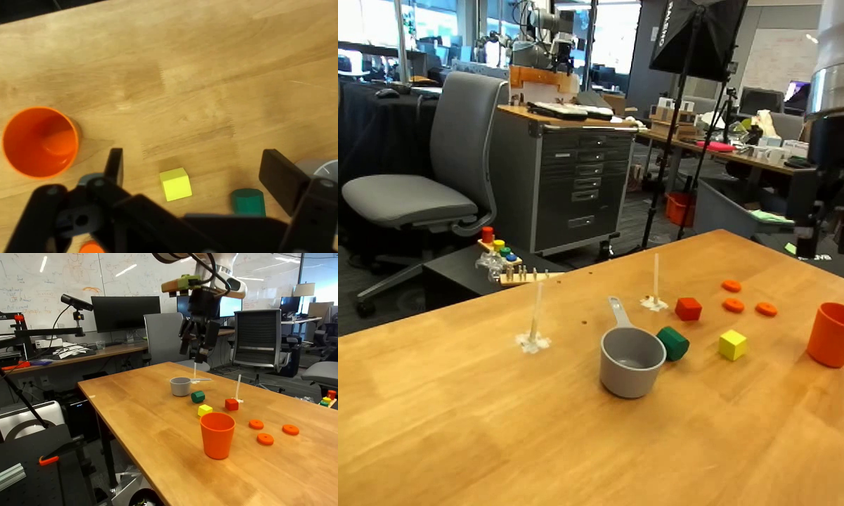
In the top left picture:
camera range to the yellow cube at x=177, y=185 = 33.2 cm.
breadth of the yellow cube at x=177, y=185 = 3.6 cm.
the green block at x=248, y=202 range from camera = 33.2 cm.
